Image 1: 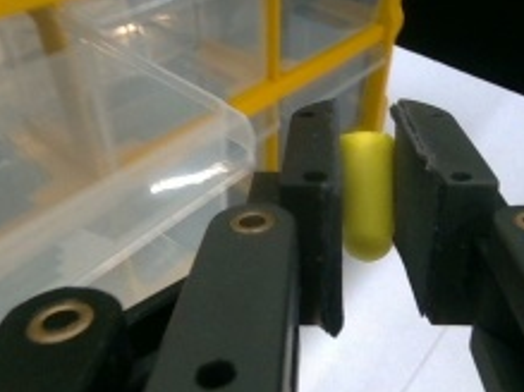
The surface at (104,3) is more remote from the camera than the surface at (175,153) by 6.4 cm.
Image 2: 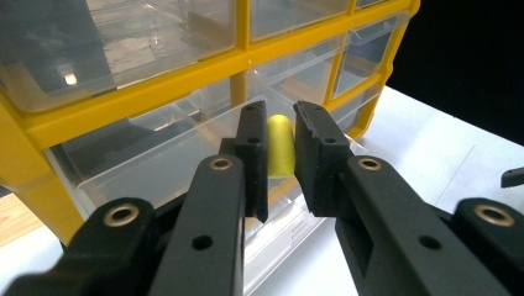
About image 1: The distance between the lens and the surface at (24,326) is 6.6 cm.
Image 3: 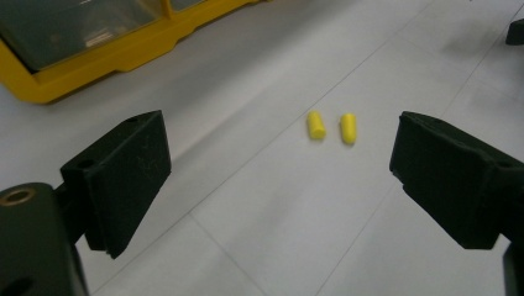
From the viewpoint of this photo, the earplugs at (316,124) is 21.7 cm away.
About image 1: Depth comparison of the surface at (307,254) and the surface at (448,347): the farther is the surface at (448,347).
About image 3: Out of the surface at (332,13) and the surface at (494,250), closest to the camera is the surface at (494,250).
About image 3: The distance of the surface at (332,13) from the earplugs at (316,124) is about 18.6 cm.
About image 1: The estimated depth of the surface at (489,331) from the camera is 7.9 cm.
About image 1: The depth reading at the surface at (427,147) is 9.1 cm.
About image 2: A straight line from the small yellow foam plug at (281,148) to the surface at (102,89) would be 8.9 cm long.
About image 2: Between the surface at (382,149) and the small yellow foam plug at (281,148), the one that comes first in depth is the small yellow foam plug at (281,148).
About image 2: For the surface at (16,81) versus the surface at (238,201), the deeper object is the surface at (16,81).
